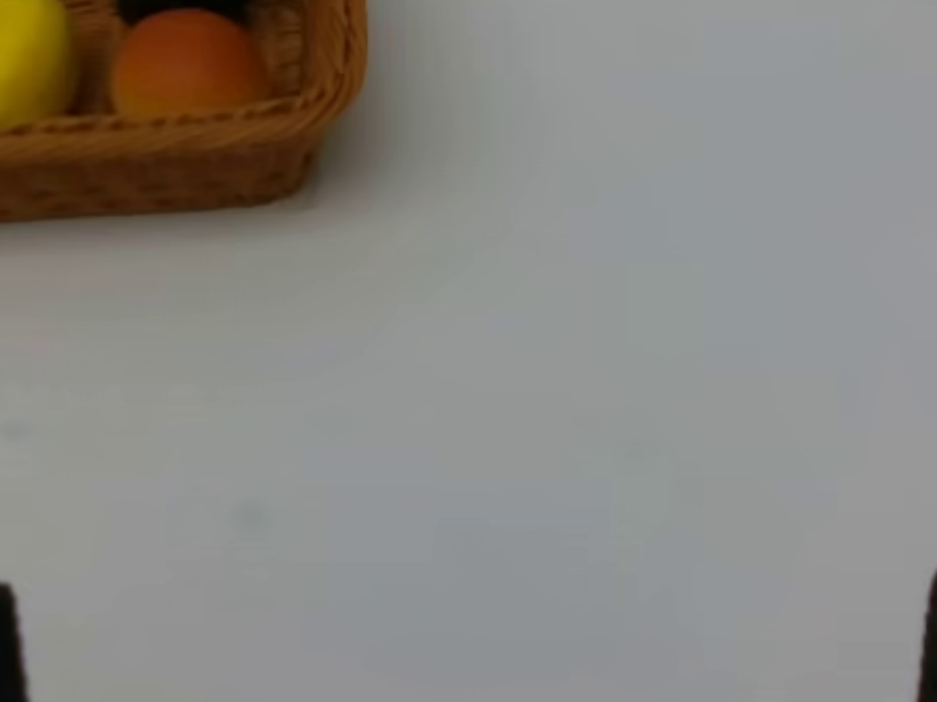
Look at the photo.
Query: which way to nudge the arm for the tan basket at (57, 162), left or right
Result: Left
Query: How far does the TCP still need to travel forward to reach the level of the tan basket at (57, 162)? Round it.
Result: 38 cm
